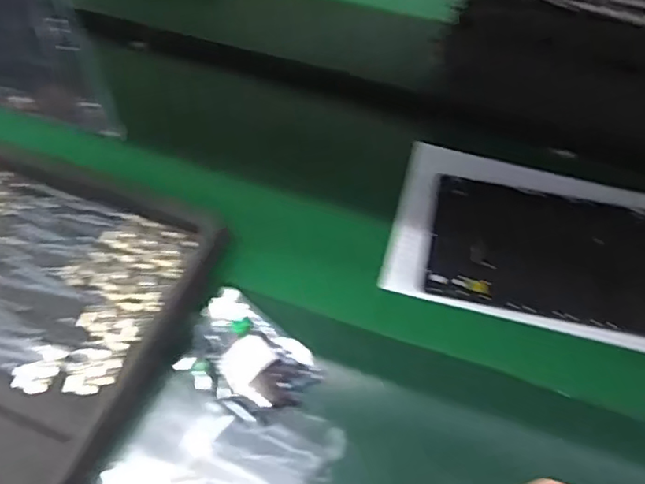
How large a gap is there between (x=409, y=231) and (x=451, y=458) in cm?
22.6

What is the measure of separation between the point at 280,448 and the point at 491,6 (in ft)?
1.75

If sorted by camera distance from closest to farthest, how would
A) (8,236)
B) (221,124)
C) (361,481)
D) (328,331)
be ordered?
(361,481)
(328,331)
(8,236)
(221,124)

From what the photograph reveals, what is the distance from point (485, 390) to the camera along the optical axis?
0.46m

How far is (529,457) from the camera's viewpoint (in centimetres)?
43.7

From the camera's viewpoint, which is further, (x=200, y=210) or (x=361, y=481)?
(x=200, y=210)

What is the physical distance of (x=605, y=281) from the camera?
54.6cm

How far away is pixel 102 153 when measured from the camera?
621 mm

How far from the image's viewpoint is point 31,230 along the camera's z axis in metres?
0.54

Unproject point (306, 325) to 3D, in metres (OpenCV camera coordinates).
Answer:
(-0.014, 0.072, 0.496)

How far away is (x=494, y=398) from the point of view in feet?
1.49

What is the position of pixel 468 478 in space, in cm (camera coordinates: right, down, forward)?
(10.8, 17.6, 42.1)

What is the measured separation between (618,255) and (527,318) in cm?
12.5

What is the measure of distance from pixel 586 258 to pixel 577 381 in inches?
5.68

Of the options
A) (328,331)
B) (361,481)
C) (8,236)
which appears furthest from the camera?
(8,236)

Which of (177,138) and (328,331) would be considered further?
(177,138)

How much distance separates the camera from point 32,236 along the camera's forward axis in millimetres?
539

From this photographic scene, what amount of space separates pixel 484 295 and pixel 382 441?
0.17 m

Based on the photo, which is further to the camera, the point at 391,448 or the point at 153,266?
the point at 153,266

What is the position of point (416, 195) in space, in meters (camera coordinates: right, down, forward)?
(0.098, -0.048, 0.598)

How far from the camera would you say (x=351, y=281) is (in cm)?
53.4

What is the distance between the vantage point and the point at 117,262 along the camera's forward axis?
0.53 m

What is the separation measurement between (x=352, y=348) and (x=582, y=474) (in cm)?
20.0
